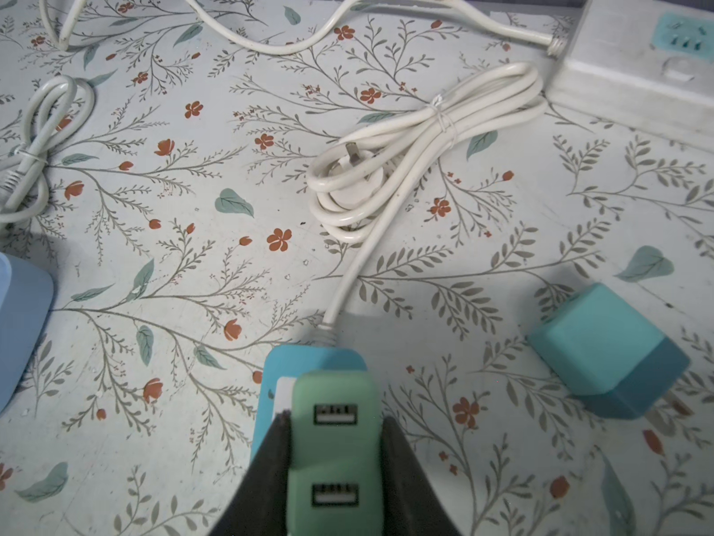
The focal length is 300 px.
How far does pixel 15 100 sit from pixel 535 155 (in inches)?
17.49

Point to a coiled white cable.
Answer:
(411, 153)

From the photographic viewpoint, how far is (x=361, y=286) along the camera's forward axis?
18.4 cm

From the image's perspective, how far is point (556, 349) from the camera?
150 millimetres

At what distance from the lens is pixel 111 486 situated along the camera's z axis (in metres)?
0.150

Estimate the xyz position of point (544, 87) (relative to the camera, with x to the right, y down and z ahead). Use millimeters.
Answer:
(138, -125, 230)

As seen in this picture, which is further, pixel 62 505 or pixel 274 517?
pixel 62 505

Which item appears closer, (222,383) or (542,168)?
(222,383)

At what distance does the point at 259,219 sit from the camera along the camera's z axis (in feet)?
0.662

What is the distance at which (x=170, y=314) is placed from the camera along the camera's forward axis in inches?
7.12

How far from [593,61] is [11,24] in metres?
0.543

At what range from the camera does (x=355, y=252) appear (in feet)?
0.629

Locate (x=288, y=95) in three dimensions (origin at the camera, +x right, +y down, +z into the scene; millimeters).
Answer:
(-57, -132, 240)

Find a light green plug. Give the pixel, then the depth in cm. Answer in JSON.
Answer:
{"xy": [335, 445], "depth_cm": 8.3}

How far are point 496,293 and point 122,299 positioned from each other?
23.2cm

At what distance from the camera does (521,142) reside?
0.708 feet

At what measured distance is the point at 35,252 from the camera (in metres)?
0.199

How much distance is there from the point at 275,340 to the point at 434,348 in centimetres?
9.1

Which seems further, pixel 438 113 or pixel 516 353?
pixel 438 113
